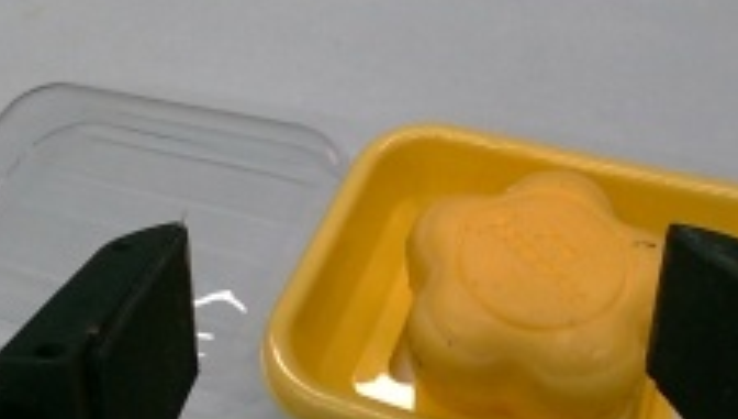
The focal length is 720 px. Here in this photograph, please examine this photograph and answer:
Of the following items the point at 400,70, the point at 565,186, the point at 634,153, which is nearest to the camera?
the point at 565,186

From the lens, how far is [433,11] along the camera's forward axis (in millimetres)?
298

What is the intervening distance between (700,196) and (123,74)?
0.720 feet

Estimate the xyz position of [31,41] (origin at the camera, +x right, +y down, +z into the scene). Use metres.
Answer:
(-0.147, -0.073, 0.313)

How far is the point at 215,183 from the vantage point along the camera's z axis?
247 mm

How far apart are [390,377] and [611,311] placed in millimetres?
61

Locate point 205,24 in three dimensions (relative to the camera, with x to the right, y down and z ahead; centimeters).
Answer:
(-7.0, -7.8, 30.8)

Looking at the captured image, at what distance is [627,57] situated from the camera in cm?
26.9

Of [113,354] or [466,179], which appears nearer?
[113,354]

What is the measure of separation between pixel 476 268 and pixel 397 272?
0.158ft

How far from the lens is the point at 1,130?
27.6cm

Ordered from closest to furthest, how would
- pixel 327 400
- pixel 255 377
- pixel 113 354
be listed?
pixel 113 354 < pixel 327 400 < pixel 255 377

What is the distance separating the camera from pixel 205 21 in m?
0.309

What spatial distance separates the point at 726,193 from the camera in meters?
0.179

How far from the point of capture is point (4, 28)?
0.322 metres

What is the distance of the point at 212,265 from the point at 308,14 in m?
0.130

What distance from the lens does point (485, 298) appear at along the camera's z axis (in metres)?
0.153

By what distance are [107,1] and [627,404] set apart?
0.928 feet

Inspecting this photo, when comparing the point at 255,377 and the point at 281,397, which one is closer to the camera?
the point at 281,397

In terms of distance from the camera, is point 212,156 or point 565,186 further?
point 212,156

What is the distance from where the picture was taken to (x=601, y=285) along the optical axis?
0.500ft

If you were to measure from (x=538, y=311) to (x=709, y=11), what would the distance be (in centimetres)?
19.0

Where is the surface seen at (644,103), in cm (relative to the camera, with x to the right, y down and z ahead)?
(9.6, -3.7, 25.2)
